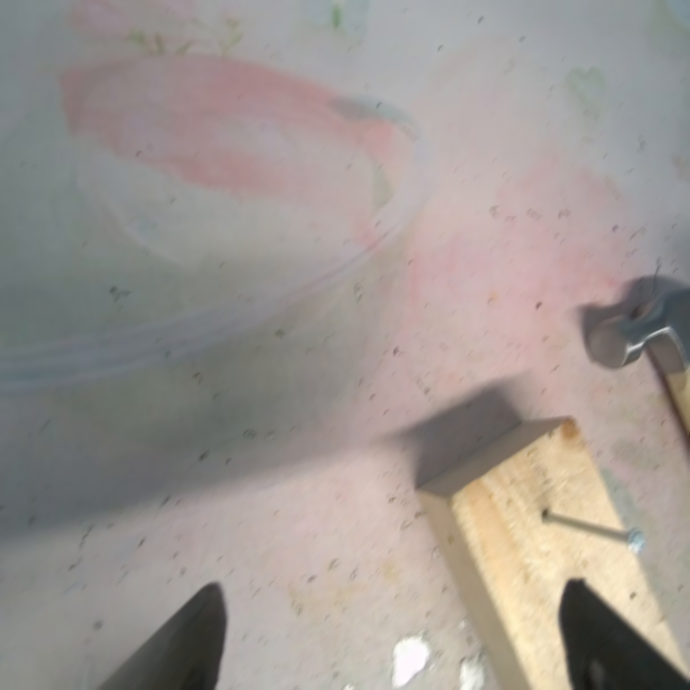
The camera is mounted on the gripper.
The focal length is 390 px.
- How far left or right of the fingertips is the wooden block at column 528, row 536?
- Right 6.1 centimetres
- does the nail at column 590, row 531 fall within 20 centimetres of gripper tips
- Yes
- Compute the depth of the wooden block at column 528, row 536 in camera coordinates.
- 17.3 centimetres
